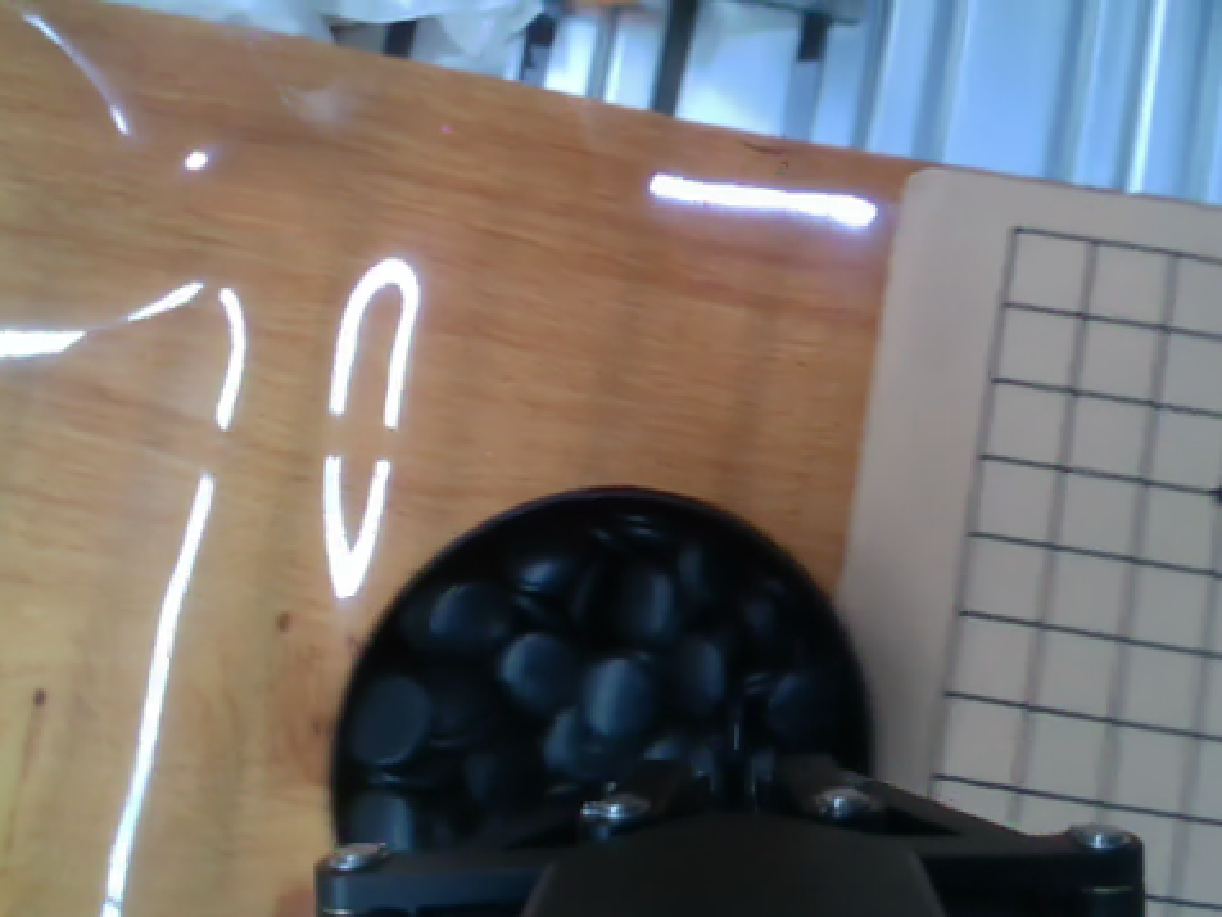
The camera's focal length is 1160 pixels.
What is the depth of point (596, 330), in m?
0.331
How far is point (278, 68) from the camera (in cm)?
33.3
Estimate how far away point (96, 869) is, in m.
0.305
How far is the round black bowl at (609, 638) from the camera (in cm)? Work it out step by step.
Physical size ≈ 11.7 cm
Edge pixels: (344, 698), (832, 611)
Size in the image = √((832 - 344)² + (698 - 611)²) = 496 px
Depth = focal length × physical size / size in the image = 1160 × 11.7 / 496 = 27.4 cm
